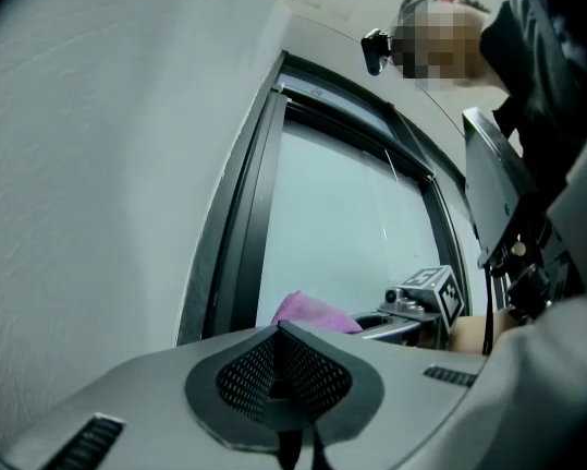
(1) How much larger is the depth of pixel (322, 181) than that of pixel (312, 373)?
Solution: Approx. 408 millimeters.
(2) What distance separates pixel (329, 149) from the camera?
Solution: Approx. 563 millimeters.
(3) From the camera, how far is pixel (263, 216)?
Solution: Approx. 283 millimeters.
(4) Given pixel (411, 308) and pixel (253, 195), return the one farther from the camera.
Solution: Pixel (253, 195).
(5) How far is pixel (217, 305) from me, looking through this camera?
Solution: Approx. 209 millimeters.
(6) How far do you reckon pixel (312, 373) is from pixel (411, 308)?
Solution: Approx. 168 millimeters.
